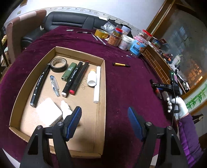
**Work out how far the shallow cardboard tray @ (99, 103) is from the camera's viewpoint. [cm] Just the number.**
20

**Estimate how far from the lens the point at (118, 44) is. [cm] Just the number.**
50

**Estimate depth: the green lighter @ (69, 71). [cm] Just the number.**
22

**Estimate the true distance between the black tape roll @ (59, 64) and the point at (77, 120). [cm] Just the number.**
22

**The white charger @ (48, 111) and the yellow tape roll @ (101, 33): which is further from the camera?**
yellow tape roll

